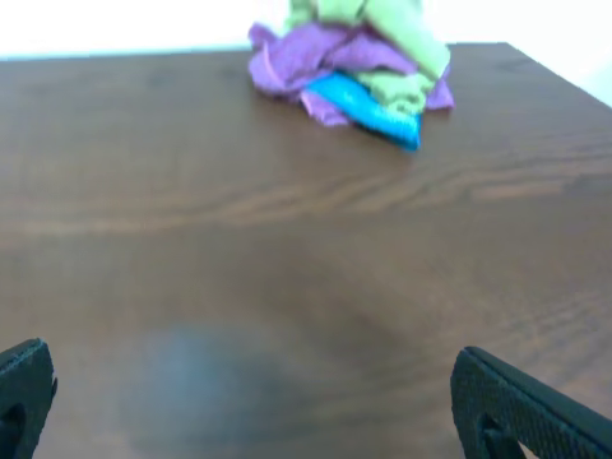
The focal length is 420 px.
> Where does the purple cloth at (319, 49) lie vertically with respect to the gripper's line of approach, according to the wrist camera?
2.5 inches up.
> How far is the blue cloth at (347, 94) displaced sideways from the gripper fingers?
3.9 inches to the right.
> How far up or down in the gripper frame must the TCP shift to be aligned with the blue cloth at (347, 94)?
0.8 inches up.
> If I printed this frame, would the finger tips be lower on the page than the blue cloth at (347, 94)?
Yes.
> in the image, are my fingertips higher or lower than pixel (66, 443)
Higher.
